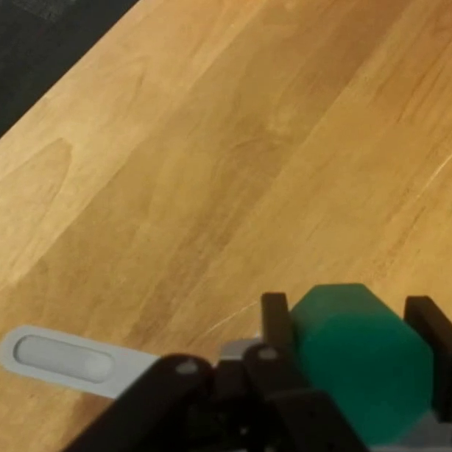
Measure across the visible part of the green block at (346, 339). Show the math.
Actual span ~ 5.0 cm
Edges: (306, 294), (418, 418)
Apparent span = sqrt((418 - 306)**2 + (418 - 294)**2) = 167 px
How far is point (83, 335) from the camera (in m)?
0.263
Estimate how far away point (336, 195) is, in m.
0.290
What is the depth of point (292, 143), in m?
0.303
